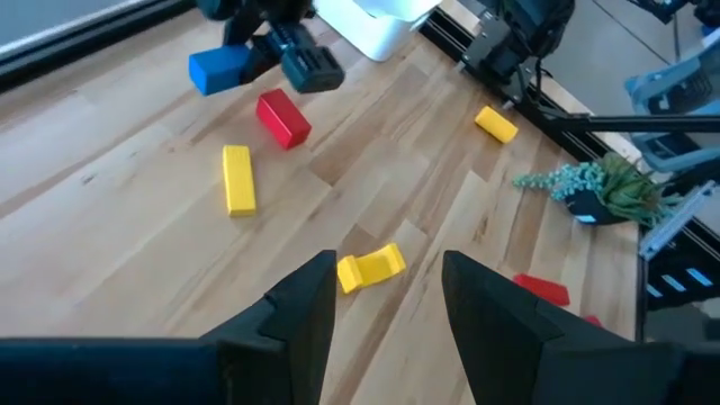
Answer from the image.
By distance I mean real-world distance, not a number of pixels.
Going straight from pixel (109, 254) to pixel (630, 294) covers 67 centimetres.
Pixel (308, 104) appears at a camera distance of 46 centimetres.
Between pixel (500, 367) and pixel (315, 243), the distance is 31 centimetres.
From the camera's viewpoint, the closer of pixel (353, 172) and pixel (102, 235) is pixel (102, 235).
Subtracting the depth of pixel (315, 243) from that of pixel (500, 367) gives -30 centimetres.
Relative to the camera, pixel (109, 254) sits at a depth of 30 centimetres.
